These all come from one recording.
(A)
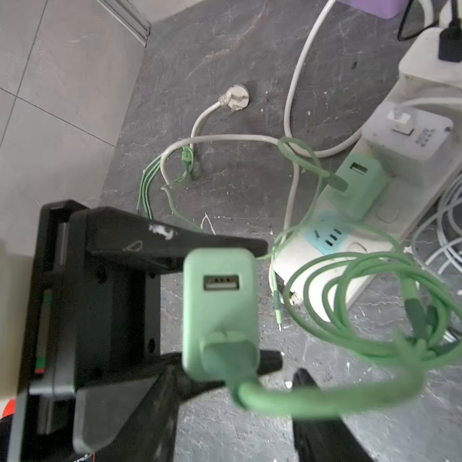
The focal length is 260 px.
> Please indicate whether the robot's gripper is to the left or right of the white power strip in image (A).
Left
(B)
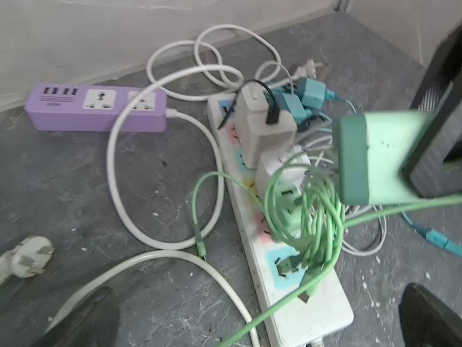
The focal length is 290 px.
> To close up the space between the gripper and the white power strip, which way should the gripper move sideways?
Right
